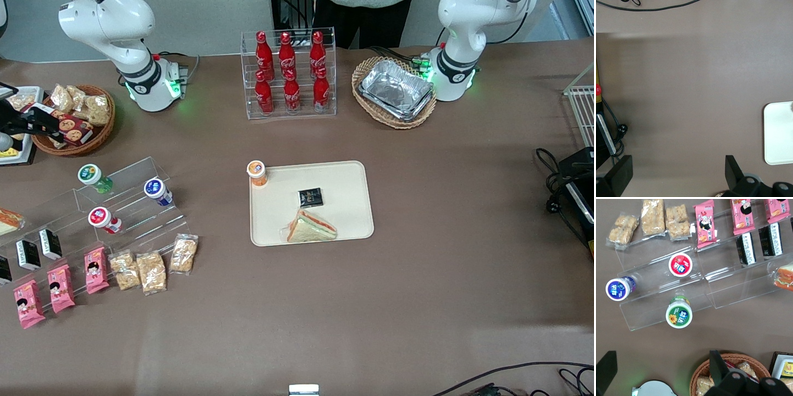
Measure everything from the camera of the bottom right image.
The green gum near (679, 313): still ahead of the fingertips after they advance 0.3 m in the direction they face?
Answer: No
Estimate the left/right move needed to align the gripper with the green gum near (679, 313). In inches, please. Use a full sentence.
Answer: The horizontal offset in the image from the tool tip to the green gum near (679, 313) is 0.7 in right.
